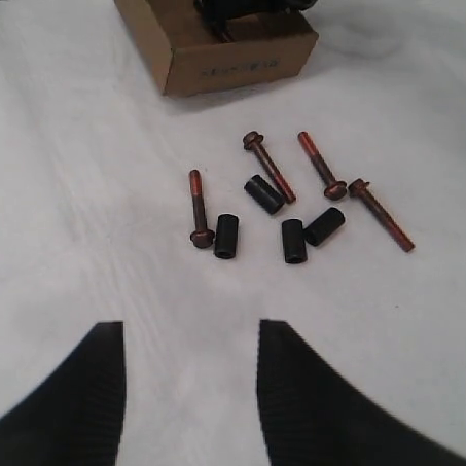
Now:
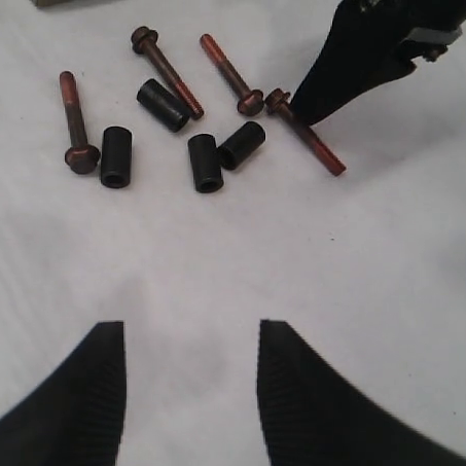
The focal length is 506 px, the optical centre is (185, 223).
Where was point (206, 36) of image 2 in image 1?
[303, 133]
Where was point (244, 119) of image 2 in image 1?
[329, 203]
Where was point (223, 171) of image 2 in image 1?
[308, 247]
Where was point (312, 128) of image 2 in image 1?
[387, 211]
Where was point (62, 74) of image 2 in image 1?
[191, 172]
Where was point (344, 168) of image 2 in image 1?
[413, 246]
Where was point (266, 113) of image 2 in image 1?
[349, 197]
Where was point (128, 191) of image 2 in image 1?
[234, 262]
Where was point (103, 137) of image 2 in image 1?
[217, 221]
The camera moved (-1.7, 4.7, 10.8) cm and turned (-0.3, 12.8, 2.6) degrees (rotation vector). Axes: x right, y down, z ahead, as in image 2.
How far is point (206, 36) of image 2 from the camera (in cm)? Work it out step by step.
Same point in image 1: (303, 133)
Lens distortion: small
Corrected for the turn = (303, 133) rotated by (0.3, -12.8, -2.6) degrees = (184, 130)
Parallax in y = 130 − 36 = 94 px
Pixels from centre = 130 − 223 = -93 px
Depth = (focal length × move down − pixels from centre × move ahead) ÷ parallax = (506 × 4.7 − (-93) × 10.8) ÷ 94 = (2378.2 − (-1004.4)) ÷ 94 = 3382.6 ÷ 94 = 36.0 cm
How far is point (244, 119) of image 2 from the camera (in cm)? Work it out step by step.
Same point in image 1: (329, 203)
Lens distortion: small
Corrected for the turn = (329, 203) rotated by (0.3, -12.8, -2.6) degrees = (211, 197)
Parallax in y = 197 − 119 = 78 px
Pixels from centre = 197 − 223 = -26 px
Depth = (focal length × move down − pixels from centre × move ahead) ÷ parallax = (506 × 4.7 − (-26) × 10.8) ÷ 78 = (2378.2 − (-280.8)) ÷ 78 = 2659 ÷ 78 = 34.1 cm
